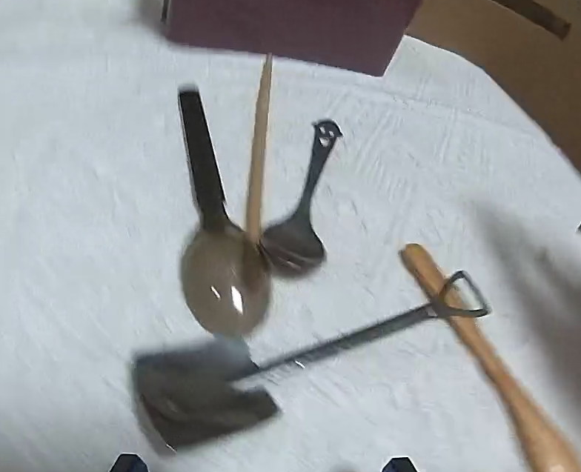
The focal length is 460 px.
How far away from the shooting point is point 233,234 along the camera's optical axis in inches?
7.47

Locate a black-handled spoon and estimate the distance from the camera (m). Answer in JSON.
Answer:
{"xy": [216, 241], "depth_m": 0.184}

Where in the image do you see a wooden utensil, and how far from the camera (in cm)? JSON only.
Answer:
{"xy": [505, 382], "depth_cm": 17.4}

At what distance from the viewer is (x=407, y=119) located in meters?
0.324

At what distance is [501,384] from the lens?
0.174 metres

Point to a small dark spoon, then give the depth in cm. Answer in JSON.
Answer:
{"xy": [298, 227], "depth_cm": 20.5}

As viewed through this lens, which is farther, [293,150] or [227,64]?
[227,64]

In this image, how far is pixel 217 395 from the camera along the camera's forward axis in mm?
138

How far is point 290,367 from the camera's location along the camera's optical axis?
0.154m

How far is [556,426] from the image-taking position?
173mm

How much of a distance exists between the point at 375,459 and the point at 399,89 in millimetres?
305

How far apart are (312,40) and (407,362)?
0.254 metres

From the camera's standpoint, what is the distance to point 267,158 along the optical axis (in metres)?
0.235

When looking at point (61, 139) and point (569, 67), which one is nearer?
point (61, 139)

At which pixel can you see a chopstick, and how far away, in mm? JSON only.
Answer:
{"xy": [257, 160], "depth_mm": 231}

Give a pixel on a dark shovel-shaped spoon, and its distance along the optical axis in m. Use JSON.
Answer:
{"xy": [205, 393], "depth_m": 0.138}

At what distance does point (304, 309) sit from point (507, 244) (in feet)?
0.505

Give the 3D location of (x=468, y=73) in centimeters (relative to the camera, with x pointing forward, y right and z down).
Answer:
(47.6, 20.2, -19.5)

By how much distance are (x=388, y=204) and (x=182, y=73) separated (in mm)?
153

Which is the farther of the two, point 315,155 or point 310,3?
point 310,3

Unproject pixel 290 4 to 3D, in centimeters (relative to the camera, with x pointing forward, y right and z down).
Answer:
(29.7, 0.3, -16.8)

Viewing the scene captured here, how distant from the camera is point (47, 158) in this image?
19.2cm
